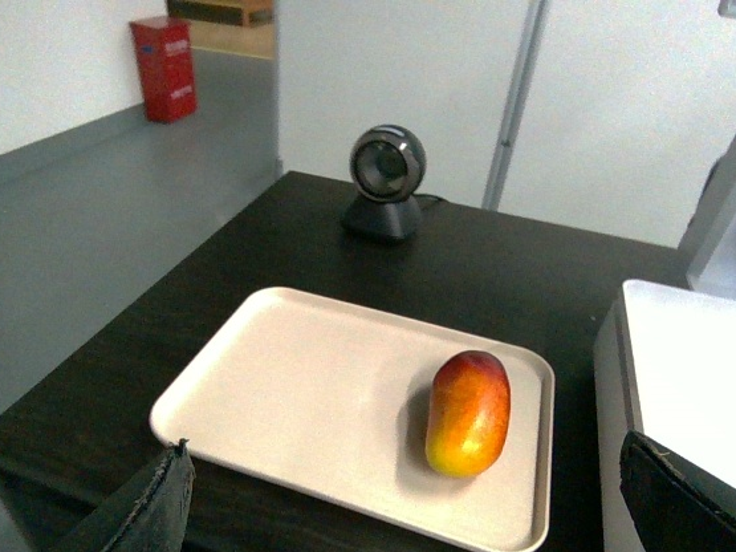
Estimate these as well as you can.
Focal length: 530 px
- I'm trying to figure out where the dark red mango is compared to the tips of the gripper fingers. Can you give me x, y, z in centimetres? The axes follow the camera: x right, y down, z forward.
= 7.1, 3.5, 27.7
